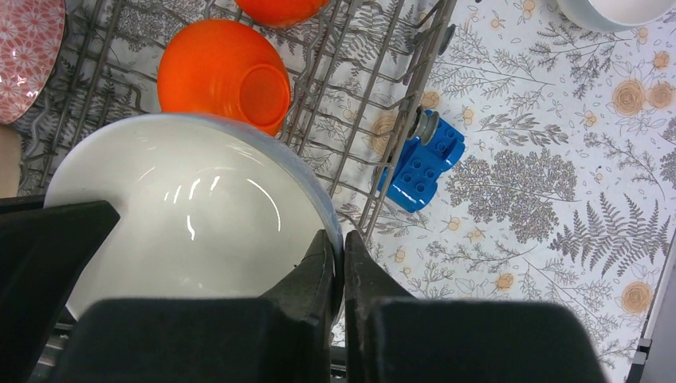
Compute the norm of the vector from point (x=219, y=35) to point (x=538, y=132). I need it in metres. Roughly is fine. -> 0.33m
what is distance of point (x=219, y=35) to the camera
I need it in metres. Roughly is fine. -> 0.25m
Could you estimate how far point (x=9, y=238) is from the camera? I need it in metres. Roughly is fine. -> 0.11m
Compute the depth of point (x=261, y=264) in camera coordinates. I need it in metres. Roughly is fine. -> 0.18m
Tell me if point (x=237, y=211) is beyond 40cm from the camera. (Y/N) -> N
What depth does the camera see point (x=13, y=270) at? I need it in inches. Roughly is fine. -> 4in
